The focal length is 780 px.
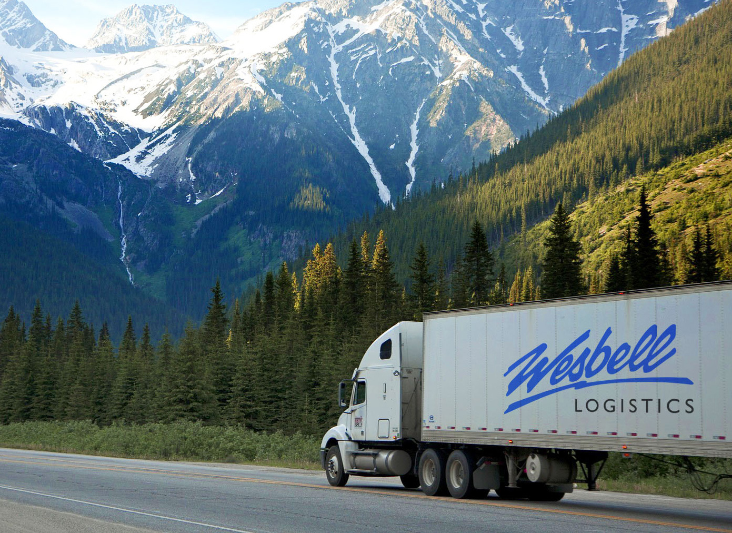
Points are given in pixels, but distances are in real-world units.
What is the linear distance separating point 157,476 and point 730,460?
17.7 meters

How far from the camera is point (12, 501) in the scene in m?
18.0

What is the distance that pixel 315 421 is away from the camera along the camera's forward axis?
6881 centimetres

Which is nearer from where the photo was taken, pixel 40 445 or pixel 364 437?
pixel 364 437

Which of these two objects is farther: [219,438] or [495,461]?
[219,438]

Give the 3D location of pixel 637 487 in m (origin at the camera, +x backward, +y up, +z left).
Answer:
(-24.59, -6.97, -8.55)

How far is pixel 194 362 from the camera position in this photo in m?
75.9

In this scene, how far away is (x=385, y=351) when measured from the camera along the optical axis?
77.6 ft

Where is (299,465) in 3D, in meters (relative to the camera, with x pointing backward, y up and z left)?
(-36.47, -9.30, 3.13)

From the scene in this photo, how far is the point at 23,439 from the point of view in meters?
61.6

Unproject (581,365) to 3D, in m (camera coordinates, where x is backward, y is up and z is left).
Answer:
(-17.41, -2.20, -4.81)

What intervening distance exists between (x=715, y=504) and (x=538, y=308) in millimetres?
7018

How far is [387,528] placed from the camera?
46.7 feet

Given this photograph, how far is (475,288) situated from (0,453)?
48.9 metres

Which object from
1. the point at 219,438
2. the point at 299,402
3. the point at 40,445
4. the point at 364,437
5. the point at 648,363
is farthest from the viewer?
the point at 299,402

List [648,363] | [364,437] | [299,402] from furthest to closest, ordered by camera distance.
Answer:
[299,402], [364,437], [648,363]

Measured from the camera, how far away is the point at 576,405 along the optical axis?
17.4 metres

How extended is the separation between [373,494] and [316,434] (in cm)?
4874

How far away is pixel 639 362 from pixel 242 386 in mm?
63338

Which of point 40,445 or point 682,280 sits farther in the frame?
point 682,280

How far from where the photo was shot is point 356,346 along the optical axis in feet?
234

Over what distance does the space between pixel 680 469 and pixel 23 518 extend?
833 inches

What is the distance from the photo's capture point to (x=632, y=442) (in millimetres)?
16094
